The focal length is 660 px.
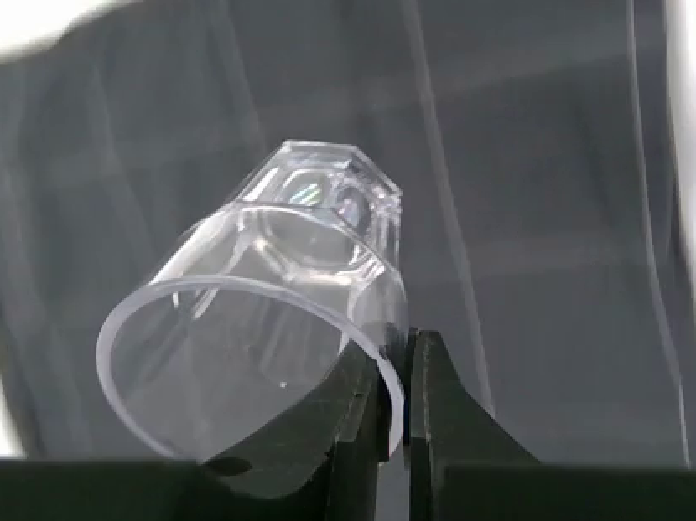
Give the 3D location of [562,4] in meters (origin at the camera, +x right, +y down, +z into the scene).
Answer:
(0.091, -0.109, 0.268)

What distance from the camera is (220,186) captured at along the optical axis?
364mm

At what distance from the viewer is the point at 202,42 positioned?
345mm

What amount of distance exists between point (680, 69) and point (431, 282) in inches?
5.87

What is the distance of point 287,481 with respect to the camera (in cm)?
6.9

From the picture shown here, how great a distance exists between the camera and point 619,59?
0.263 meters

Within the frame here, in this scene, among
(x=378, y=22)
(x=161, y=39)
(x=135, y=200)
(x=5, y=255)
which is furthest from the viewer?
(x=5, y=255)

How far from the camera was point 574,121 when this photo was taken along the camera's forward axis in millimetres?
279

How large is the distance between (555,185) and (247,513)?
0.882 feet

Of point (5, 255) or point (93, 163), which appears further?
point (5, 255)

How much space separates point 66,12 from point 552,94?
272 mm

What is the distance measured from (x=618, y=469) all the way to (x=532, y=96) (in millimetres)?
273

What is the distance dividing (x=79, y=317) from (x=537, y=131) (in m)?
0.311

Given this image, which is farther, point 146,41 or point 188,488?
point 146,41

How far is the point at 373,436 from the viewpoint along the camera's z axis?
96 millimetres

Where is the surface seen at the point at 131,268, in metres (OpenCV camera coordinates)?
(-0.127, 0.005, 0.409)

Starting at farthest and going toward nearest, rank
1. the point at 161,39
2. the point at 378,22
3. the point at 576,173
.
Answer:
the point at 161,39
the point at 378,22
the point at 576,173

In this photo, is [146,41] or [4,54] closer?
[146,41]

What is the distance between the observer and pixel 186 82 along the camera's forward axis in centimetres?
35.5

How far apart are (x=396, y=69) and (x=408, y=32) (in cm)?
1.7

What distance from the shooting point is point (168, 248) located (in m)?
0.393

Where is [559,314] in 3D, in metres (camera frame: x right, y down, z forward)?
(0.101, 0.026, 0.304)

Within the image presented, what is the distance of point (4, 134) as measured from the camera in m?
0.422
